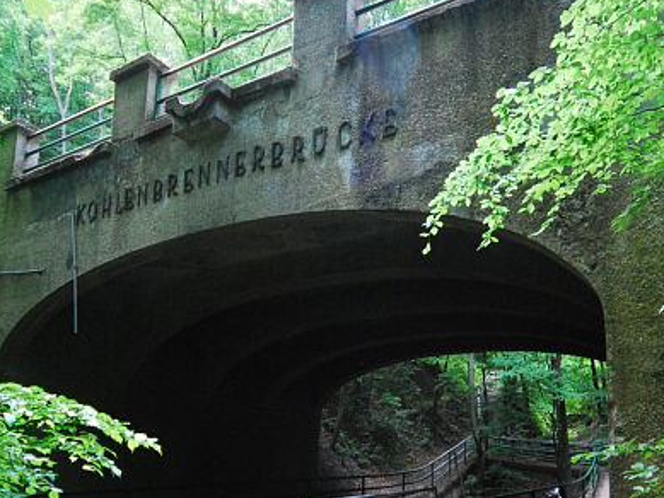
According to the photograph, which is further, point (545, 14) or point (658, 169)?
point (545, 14)

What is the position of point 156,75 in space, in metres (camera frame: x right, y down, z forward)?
(-2.39, -2.37, 8.68)

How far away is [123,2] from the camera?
18.8 m

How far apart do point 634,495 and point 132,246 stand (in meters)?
6.43

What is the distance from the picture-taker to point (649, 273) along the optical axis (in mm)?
4226

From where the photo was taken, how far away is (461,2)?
5.65m

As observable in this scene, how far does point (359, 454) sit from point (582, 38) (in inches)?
713

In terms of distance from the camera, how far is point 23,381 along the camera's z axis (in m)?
9.60

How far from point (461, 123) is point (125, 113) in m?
5.22

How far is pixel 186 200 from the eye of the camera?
7.54 metres

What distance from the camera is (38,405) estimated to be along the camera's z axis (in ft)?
12.3

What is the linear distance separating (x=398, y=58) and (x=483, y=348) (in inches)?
380

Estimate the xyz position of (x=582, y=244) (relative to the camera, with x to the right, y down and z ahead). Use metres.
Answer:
(1.95, -0.03, 4.54)

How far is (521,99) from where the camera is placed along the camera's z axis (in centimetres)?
331

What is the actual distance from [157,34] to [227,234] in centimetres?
1540

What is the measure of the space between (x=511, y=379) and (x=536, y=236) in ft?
63.4

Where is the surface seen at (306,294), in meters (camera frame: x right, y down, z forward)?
(-0.45, 0.86, 11.34)

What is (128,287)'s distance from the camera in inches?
389

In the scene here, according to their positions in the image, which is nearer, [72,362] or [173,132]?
[173,132]

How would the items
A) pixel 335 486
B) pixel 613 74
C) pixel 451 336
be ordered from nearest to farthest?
pixel 613 74 → pixel 451 336 → pixel 335 486

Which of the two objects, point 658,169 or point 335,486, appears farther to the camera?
point 335,486

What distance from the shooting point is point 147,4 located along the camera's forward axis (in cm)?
1763

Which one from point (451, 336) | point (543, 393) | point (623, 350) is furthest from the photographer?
point (543, 393)
